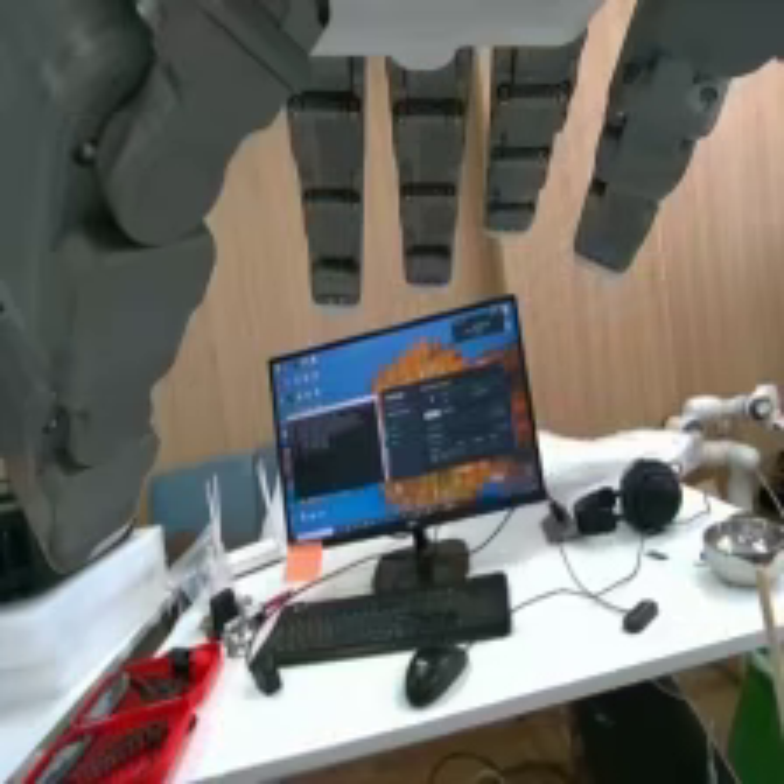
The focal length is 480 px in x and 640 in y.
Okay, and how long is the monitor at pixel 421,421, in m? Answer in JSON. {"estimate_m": 0.538}
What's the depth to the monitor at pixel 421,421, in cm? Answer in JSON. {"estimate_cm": 101.2}
